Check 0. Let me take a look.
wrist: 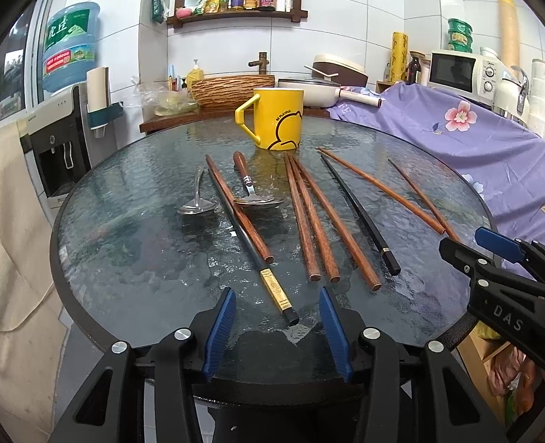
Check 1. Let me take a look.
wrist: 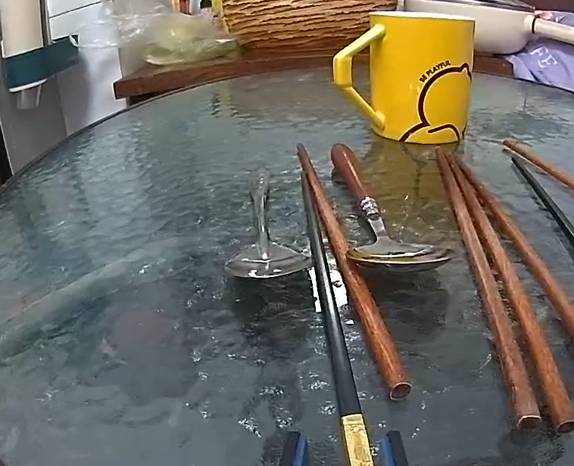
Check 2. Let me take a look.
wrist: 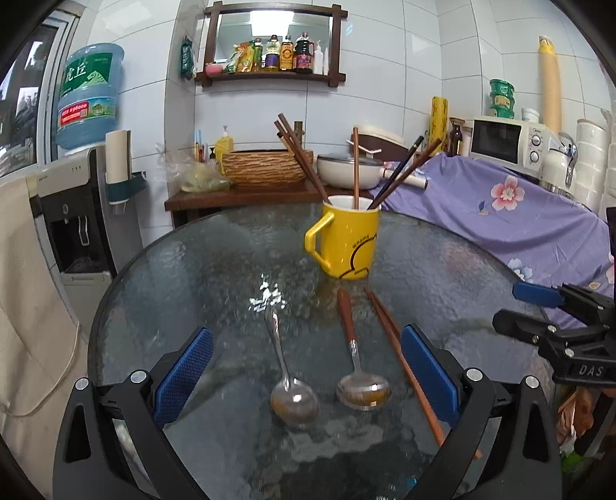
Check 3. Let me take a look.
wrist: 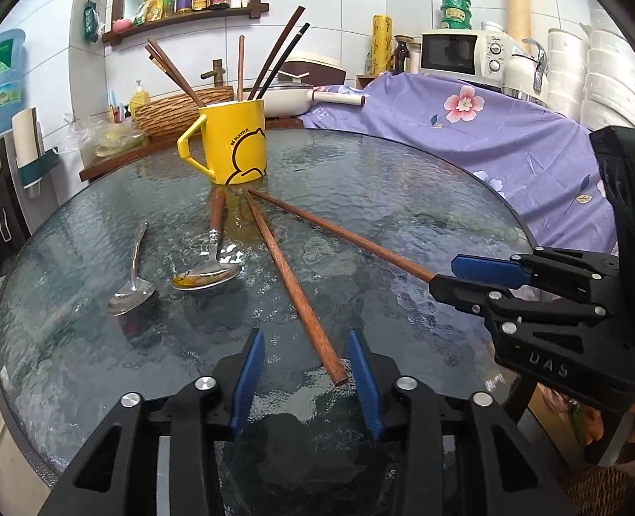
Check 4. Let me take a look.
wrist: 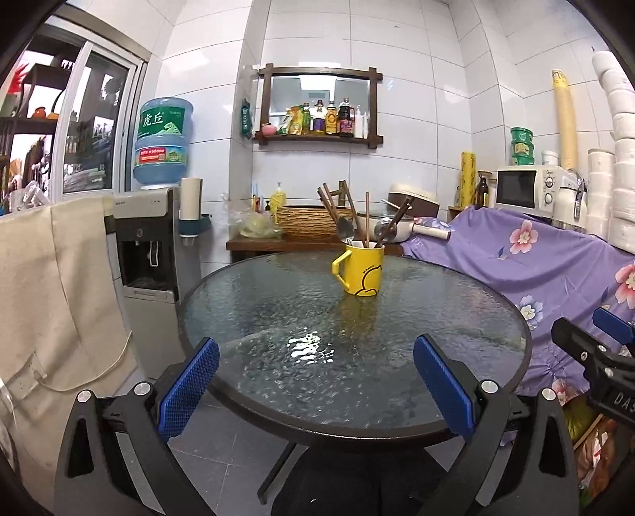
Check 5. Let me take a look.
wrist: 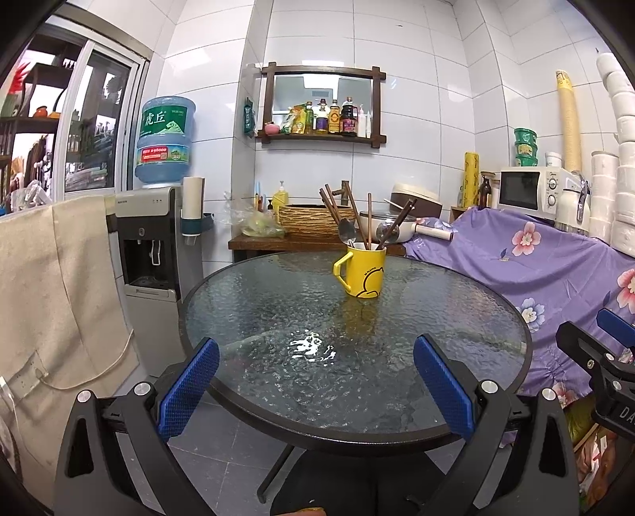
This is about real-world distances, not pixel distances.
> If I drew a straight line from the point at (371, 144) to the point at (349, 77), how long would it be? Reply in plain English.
The actual distance between the point at (371, 144) and the point at (349, 77) is close to 498 mm.
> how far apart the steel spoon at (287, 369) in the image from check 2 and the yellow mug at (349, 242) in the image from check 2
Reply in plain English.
Measured point to point, the steel spoon at (287, 369) in the image from check 2 and the yellow mug at (349, 242) in the image from check 2 are 185 mm apart.
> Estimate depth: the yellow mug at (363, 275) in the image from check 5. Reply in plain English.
The estimated depth of the yellow mug at (363, 275) in the image from check 5 from the camera is 500 mm.
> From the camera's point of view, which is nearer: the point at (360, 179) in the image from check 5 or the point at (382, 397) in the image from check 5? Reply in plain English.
Of the point at (382, 397) in the image from check 5 and the point at (360, 179) in the image from check 5, the one nearer the lens is the point at (382, 397) in the image from check 5.
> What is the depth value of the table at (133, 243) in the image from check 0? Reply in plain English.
The table at (133, 243) in the image from check 0 appears at a camera distance of 174 mm.
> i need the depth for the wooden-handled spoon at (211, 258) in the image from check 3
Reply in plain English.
The depth of the wooden-handled spoon at (211, 258) in the image from check 3 is 187 mm.
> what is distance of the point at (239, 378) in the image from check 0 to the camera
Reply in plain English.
In camera coordinates, the point at (239, 378) in the image from check 0 has a depth of 92 mm.
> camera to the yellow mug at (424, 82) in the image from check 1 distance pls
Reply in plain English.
The image puts the yellow mug at (424, 82) in the image from check 1 at a depth of 334 mm.
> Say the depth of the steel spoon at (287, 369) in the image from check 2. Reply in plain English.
The image puts the steel spoon at (287, 369) in the image from check 2 at a depth of 204 mm.
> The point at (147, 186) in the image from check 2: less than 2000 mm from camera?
Yes.
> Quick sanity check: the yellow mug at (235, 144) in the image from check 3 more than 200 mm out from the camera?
Yes.
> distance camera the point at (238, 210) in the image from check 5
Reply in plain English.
The camera sees the point at (238, 210) in the image from check 5 at a depth of 1031 mm.
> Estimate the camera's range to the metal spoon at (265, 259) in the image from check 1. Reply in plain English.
The metal spoon at (265, 259) in the image from check 1 sits 219 mm from the camera.
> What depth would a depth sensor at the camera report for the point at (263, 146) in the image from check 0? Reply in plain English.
The point at (263, 146) in the image from check 0 appears at a camera distance of 368 mm.
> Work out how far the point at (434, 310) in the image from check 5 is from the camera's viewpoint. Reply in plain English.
The point at (434, 310) in the image from check 5 is at a depth of 462 mm.
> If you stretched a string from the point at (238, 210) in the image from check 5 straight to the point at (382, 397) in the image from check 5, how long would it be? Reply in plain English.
A straight line from the point at (238, 210) in the image from check 5 to the point at (382, 397) in the image from check 5 would be 981 mm long.
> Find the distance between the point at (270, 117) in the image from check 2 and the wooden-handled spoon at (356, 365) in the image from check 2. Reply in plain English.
The segment joining the point at (270, 117) in the image from check 2 and the wooden-handled spoon at (356, 365) in the image from check 2 has a length of 1232 mm.
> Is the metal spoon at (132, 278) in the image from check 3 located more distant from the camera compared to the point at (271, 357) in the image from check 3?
Yes.
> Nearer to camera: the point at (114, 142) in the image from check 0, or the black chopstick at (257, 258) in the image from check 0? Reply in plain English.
Between the point at (114, 142) in the image from check 0 and the black chopstick at (257, 258) in the image from check 0, the one closer to the camera is the black chopstick at (257, 258) in the image from check 0.
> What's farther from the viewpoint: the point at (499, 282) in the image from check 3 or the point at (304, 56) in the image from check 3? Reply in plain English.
In terms of distance to the camera, between the point at (499, 282) in the image from check 3 and the point at (304, 56) in the image from check 3 the larger belongs to the point at (304, 56) in the image from check 3.
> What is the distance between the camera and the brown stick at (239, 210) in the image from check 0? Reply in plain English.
Relative to the camera, the brown stick at (239, 210) in the image from check 0 sits at a depth of 202 mm.
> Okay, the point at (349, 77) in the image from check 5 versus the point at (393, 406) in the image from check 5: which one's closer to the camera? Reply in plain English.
Out of the point at (349, 77) in the image from check 5 and the point at (393, 406) in the image from check 5, closest to the camera is the point at (393, 406) in the image from check 5.
